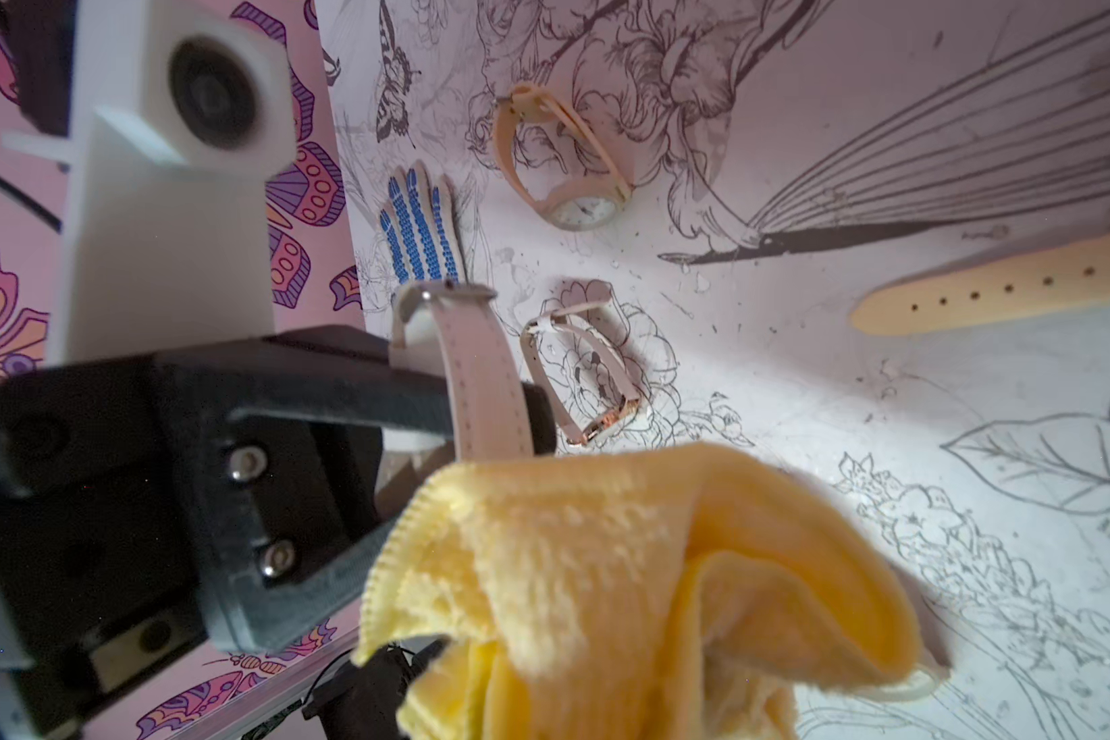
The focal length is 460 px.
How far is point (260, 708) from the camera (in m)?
0.625
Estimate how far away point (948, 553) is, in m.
0.144
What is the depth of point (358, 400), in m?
0.094
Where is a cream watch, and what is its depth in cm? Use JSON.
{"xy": [584, 202], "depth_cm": 18.8}
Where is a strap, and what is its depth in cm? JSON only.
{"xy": [449, 337], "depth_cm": 8.6}
